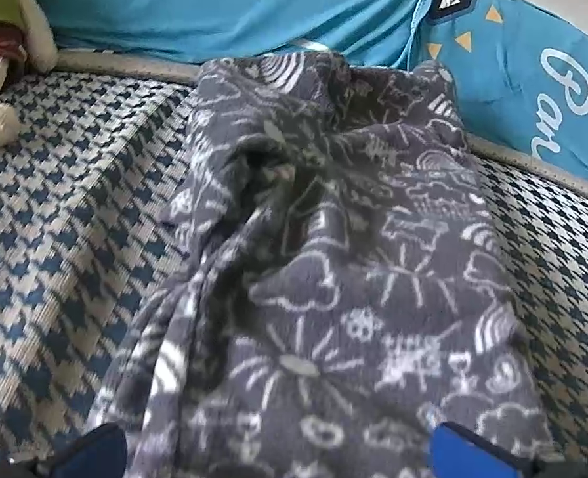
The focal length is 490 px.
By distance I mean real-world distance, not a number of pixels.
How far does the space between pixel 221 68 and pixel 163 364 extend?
0.651 feet

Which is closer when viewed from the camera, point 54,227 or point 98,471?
point 98,471

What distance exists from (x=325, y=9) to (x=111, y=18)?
218 mm

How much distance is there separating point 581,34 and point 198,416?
1.820ft

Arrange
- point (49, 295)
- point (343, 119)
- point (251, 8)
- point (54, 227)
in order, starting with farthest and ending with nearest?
1. point (251, 8)
2. point (343, 119)
3. point (54, 227)
4. point (49, 295)

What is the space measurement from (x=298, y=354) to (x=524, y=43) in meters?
0.44

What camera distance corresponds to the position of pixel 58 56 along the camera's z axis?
0.43 m

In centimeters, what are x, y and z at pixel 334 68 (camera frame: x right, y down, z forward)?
(2.9, -12.4, 34.0)

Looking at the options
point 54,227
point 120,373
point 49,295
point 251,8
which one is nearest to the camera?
point 120,373

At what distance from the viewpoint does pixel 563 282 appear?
339 mm

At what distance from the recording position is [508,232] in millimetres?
366

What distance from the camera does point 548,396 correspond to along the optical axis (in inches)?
9.83

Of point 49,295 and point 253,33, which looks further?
point 253,33

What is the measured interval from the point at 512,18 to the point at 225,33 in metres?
0.30

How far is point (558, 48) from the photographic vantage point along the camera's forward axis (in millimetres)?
451

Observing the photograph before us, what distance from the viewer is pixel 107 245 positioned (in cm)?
26.4

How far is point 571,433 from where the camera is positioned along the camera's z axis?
230 millimetres

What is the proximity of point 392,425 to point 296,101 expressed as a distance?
209 millimetres

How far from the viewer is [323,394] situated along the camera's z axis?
7.01 inches

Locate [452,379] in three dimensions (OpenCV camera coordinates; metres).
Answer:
(0.068, 0.058, 0.194)

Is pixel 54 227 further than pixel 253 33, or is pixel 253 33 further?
pixel 253 33

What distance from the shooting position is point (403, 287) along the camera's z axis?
0.711 feet

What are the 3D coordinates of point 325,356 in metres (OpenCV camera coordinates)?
(0.013, 0.048, 0.196)
